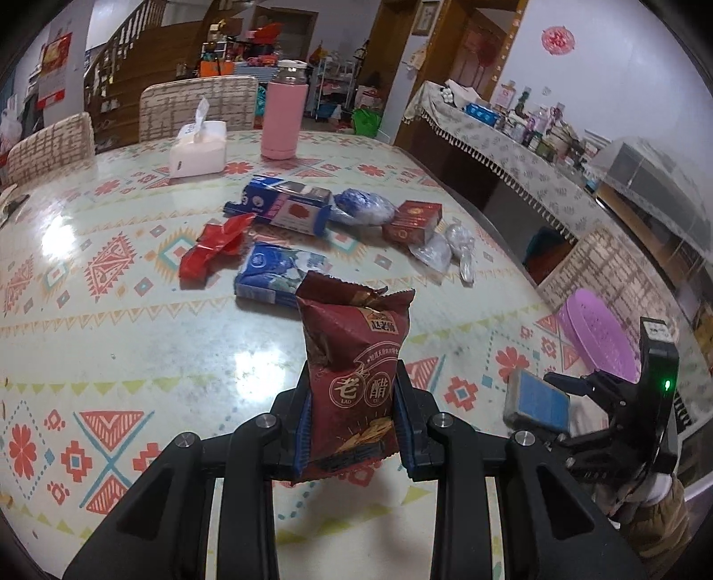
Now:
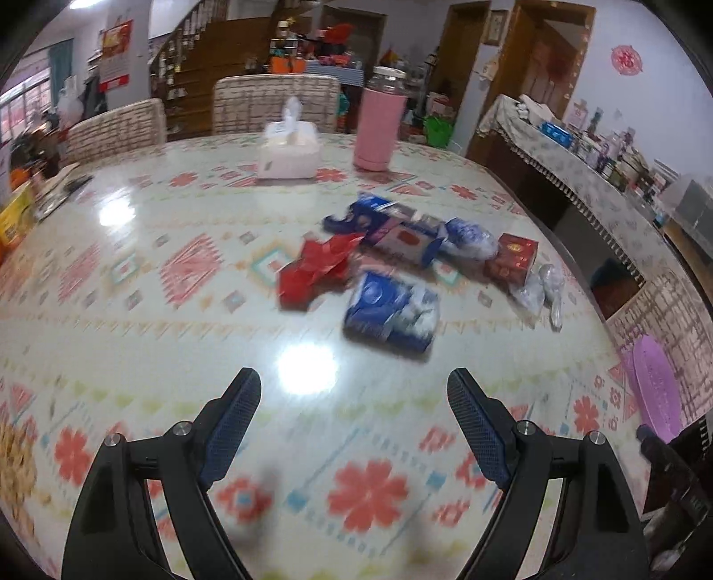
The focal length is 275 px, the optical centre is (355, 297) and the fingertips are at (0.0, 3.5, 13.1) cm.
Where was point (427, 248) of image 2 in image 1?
[317, 218]
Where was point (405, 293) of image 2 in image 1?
[290, 258]
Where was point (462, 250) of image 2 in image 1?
[356, 218]
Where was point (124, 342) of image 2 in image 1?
[56, 337]
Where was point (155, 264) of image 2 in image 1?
[80, 266]
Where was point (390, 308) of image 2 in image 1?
[274, 272]
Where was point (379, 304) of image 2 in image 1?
[263, 269]
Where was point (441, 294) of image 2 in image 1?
[332, 259]
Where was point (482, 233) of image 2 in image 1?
[376, 199]
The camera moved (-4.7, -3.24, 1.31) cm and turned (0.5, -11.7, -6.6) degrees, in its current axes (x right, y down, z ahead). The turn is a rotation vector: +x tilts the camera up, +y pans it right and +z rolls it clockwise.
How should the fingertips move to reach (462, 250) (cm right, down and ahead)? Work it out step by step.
In image 1: (356, 218)
Lens distortion: too large to triangulate
Depth ≈ 29.2 cm
Right of the camera ≈ 12.2 cm
Down from the camera ≈ -5.3 cm
Offset = (right, down, depth) − fingertips = (12.2, -5.3, 29.2) − (0.0, 3.5, 13.1) = (12.2, -8.8, 16.1) cm
Would the fingertips close on that exact spot? no
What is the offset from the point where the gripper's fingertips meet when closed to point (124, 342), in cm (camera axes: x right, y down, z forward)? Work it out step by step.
In image 1: (56, 337)
Lens distortion: too large to triangulate
Depth ≈ 18.1 cm
Right of the camera ≈ -20.9 cm
Down from the camera ≈ 4.1 cm
Offset = (right, down, depth) − fingertips = (-20.9, 4.1, 18.1) − (0.0, 3.5, 13.1) = (-20.9, 0.6, 5.0) cm
Would the fingertips close on that exact spot? no
